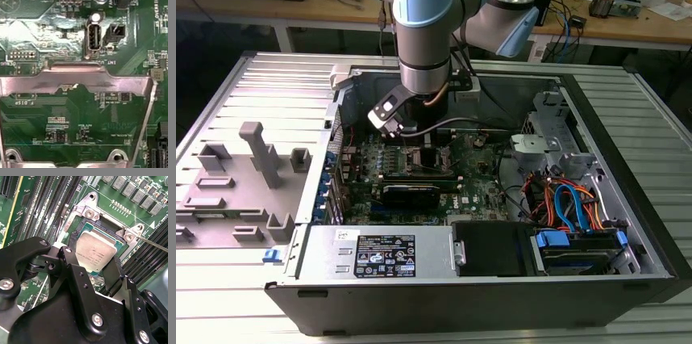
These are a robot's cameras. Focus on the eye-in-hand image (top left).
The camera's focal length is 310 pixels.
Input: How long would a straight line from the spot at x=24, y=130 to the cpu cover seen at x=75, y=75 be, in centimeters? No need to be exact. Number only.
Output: 4
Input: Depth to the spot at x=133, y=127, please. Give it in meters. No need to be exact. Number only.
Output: 0.17
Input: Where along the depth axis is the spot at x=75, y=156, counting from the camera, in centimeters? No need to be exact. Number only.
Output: 16
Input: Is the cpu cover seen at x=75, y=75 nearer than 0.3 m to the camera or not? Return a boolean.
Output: True
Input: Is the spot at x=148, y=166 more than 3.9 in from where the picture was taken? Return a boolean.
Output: True
